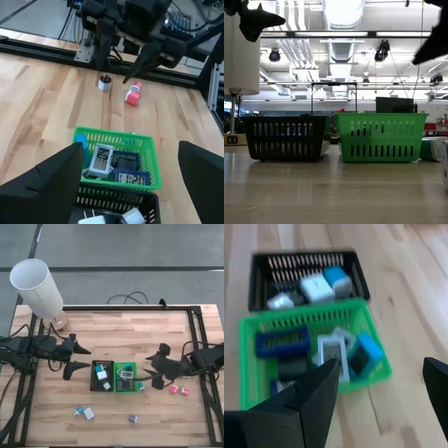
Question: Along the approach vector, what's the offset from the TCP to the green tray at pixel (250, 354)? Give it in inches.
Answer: 4.1 inches along the approach axis.

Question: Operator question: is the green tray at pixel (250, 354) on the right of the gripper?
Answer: no

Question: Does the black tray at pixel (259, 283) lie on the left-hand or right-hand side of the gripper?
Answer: That's left.

